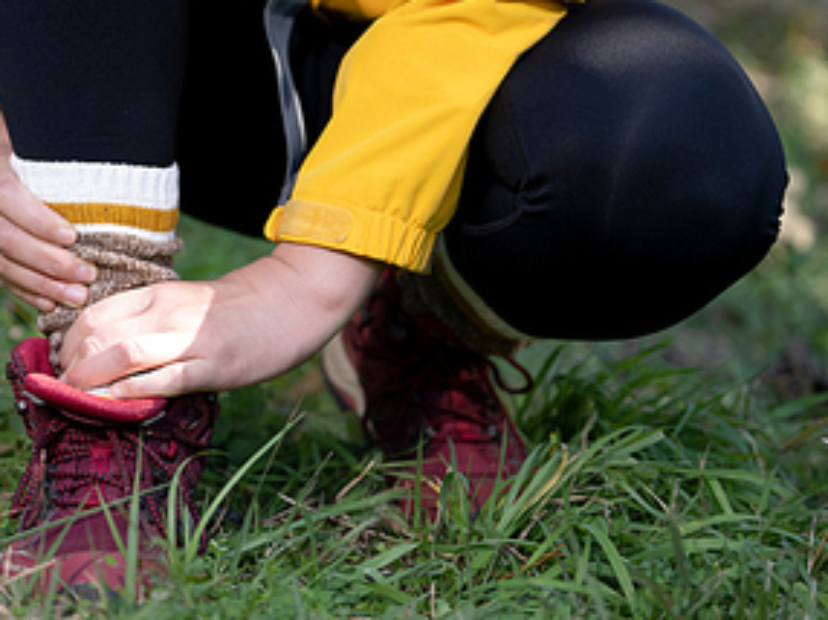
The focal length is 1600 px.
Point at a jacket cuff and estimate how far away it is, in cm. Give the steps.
Pixel: (354, 233)
Opposite edges: (270, 218), (432, 247)
Span in the image = sqrt((432 - 270)**2 + (247 - 218)**2) = 165 px
Physical span ~ 9.7 cm
Depth = focal length * physical span / span in the image = 1600 * 9.7 / 165 = 94.1 cm
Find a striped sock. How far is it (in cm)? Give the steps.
Pixel: (108, 224)
Opposite edges: (94, 163), (123, 288)
Span in the image = sqrt((123 - 94)**2 + (288 - 163)**2) = 128 px
Physical span ~ 7.7 cm
Depth = focal length * physical span / span in the image = 1600 * 7.7 / 128 = 96.2 cm
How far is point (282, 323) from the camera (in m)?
0.94
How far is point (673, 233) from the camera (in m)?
0.98
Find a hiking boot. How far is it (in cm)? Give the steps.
Pixel: (99, 479)
Opposite edges: (85, 592), (108, 398)
Span in the image = sqrt((108 - 85)**2 + (592 - 398)**2) = 195 px
Physical span ~ 11.7 cm
Depth = focal length * physical span / span in the image = 1600 * 11.7 / 195 = 96.0 cm
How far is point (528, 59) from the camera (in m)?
1.00
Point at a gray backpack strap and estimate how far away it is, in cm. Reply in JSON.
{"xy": [282, 59], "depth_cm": 106.4}
